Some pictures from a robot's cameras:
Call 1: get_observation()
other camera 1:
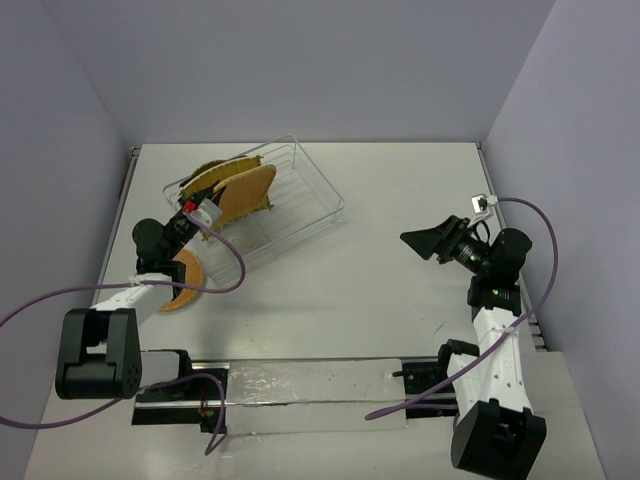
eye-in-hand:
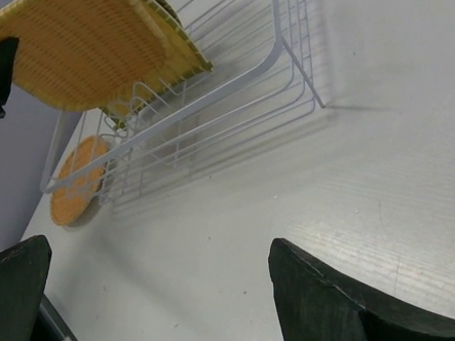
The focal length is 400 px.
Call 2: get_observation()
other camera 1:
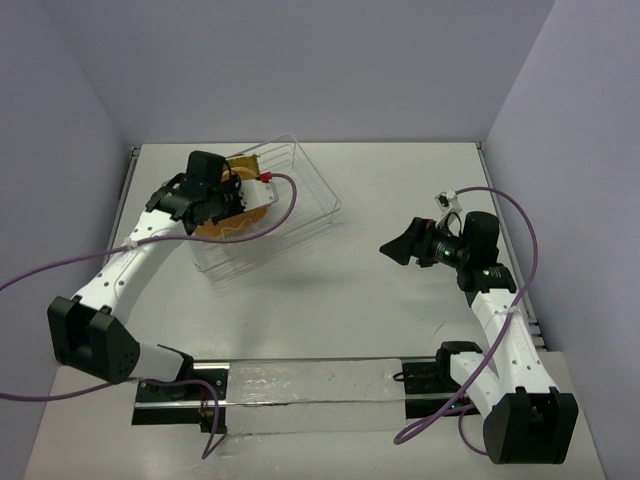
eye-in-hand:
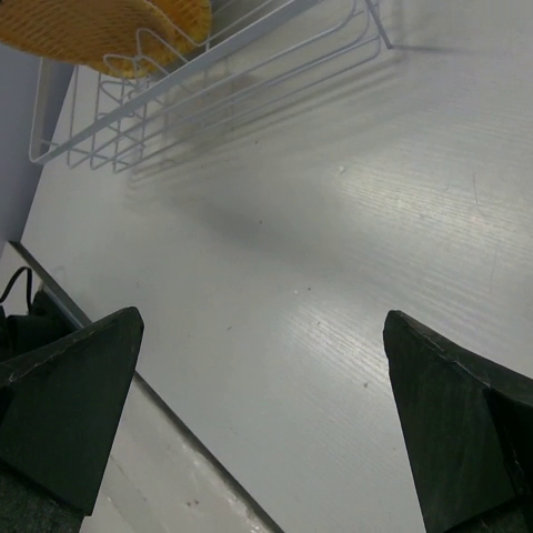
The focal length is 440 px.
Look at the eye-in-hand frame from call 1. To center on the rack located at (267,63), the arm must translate right.
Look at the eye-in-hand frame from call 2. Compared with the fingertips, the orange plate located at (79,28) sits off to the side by 8 inches left.
